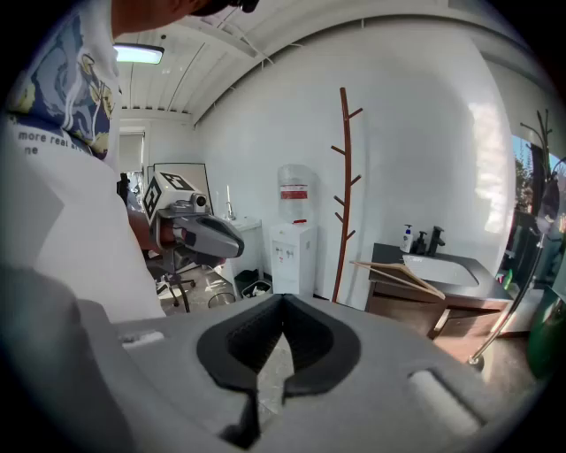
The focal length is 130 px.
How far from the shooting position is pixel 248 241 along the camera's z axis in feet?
4.754

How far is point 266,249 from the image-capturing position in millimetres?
1556

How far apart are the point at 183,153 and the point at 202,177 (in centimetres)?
70.2

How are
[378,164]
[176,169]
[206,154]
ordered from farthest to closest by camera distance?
[206,154] > [176,169] > [378,164]

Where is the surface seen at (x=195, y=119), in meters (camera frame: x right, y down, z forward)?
(-1.720, -2.109, 1.923)

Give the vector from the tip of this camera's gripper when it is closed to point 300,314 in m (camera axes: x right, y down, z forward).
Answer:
(0.018, 0.007, -0.024)

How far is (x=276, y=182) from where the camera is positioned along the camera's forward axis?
126.9cm

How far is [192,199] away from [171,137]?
9.784 ft

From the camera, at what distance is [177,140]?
6.113ft

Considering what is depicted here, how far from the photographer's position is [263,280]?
53.59 inches

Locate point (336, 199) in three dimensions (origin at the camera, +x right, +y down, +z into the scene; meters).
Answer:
(0.285, -0.150, 0.685)

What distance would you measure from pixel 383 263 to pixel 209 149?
2.757 metres

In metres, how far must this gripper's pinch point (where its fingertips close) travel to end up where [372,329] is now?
0.077

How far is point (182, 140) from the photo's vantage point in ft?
6.357

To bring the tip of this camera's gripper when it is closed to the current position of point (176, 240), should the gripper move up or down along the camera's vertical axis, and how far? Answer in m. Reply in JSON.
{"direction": "up", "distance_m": 0.034}

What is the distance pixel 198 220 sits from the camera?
0.179 m

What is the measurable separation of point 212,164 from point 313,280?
2277 mm

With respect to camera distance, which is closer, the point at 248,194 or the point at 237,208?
the point at 248,194

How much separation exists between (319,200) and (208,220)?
0.969 m

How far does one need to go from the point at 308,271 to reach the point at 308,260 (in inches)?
4.16

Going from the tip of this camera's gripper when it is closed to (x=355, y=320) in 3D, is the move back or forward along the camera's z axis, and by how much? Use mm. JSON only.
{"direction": "back", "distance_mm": 46}

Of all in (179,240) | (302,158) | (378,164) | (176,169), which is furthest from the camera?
(176,169)

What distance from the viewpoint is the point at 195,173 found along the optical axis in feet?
6.445

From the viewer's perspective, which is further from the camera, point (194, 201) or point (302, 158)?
point (302, 158)

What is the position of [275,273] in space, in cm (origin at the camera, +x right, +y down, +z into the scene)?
(-7.0, 40.7, 112.8)

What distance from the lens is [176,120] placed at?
175.2 cm

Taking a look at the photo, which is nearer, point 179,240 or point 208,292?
point 179,240
